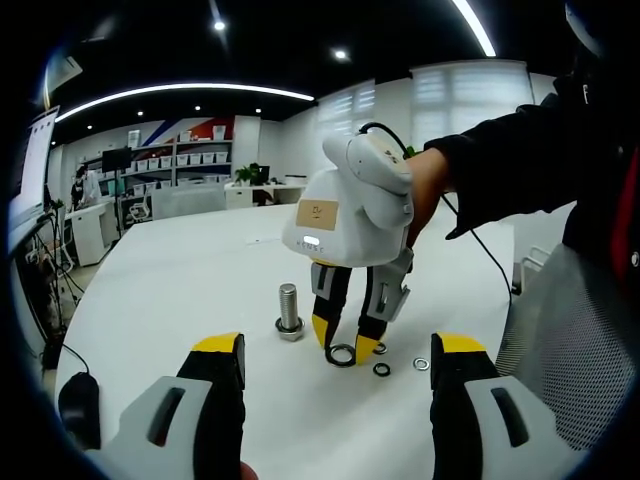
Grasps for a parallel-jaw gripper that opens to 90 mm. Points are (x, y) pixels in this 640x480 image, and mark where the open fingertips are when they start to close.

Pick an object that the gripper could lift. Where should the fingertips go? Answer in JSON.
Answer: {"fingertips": [[267, 313], [309, 307]]}

